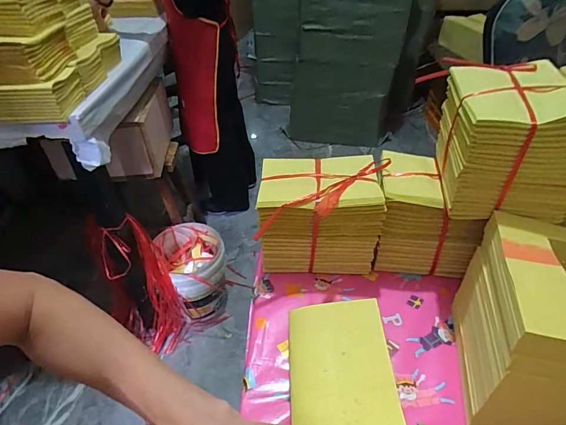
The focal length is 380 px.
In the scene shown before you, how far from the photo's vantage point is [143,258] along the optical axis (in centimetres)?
120.0

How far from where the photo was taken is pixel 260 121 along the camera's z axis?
7.628 feet

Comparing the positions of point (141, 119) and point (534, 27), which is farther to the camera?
point (141, 119)

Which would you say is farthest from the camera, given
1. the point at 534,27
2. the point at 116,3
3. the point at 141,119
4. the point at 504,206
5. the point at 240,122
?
the point at 240,122

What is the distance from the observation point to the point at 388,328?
50.0cm

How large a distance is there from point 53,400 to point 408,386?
46.51 inches

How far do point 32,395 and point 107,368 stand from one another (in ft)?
3.780

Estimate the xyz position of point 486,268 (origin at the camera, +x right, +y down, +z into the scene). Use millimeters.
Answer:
(230, 63, 434)

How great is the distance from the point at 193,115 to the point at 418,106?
4.664 feet

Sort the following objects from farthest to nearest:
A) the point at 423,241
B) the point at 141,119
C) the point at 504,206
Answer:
the point at 141,119 → the point at 423,241 → the point at 504,206

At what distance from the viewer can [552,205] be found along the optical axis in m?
0.421

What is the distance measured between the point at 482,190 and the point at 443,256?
13.5cm

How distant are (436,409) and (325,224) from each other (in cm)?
24.5

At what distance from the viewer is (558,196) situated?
41.3 cm

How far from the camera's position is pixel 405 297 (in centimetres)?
53.4

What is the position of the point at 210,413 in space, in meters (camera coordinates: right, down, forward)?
(-0.062, 0.172, 0.328)

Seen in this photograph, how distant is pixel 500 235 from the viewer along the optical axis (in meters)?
0.408

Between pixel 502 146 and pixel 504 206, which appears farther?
pixel 504 206

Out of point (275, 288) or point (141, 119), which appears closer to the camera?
point (275, 288)

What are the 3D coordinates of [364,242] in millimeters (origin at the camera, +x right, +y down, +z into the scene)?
(110, 41, 518)

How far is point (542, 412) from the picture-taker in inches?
14.76

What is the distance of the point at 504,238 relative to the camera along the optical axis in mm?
405

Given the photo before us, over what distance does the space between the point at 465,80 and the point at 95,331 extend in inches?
20.14
